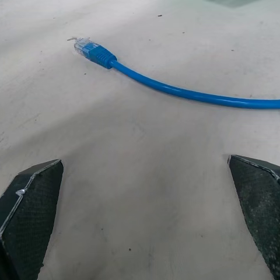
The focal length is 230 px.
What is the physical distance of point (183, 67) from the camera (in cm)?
15.0

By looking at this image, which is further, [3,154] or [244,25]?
[244,25]

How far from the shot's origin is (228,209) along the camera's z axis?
93mm

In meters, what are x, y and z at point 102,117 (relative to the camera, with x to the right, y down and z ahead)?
(-0.021, -0.013, 0.128)

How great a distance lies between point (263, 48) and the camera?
156 millimetres

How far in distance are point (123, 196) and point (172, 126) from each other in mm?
45

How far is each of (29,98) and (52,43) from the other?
0.08 metres

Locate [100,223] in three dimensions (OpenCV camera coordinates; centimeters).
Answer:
(-1.6, 3.4, 9.2)

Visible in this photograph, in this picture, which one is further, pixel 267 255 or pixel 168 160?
pixel 168 160

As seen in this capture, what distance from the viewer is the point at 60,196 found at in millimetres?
101

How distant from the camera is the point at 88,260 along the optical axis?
8.3 centimetres

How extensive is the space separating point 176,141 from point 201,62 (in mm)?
66

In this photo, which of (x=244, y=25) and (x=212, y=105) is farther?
(x=244, y=25)

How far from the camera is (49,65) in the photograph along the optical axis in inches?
6.53

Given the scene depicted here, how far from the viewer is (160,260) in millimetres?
90

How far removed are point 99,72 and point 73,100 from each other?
0.102ft

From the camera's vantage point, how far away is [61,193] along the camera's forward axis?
101 millimetres
